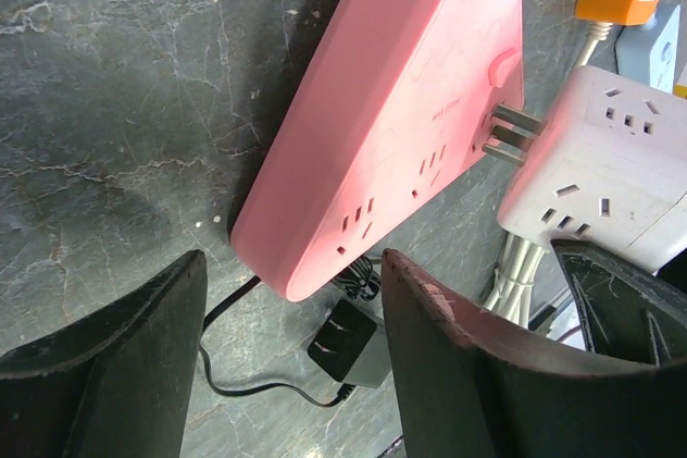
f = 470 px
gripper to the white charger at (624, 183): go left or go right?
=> right
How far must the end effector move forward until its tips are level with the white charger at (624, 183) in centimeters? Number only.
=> 2.2
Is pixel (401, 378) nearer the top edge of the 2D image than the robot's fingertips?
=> no
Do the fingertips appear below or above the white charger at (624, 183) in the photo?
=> below
